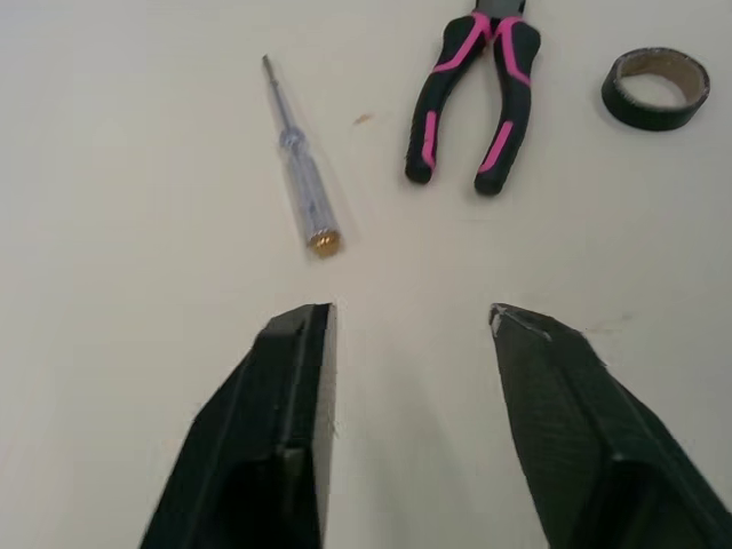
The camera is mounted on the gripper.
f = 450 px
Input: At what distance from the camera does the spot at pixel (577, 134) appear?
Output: Around 22.3 centimeters.
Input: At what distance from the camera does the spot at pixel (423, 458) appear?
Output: Around 15.9 centimeters.
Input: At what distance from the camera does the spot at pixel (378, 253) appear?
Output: Around 20.2 centimeters.
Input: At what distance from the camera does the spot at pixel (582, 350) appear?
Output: Around 7.3 centimeters.
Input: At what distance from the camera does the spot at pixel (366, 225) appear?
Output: Around 20.9 centimeters.
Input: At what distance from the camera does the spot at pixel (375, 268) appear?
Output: Around 19.9 centimeters.
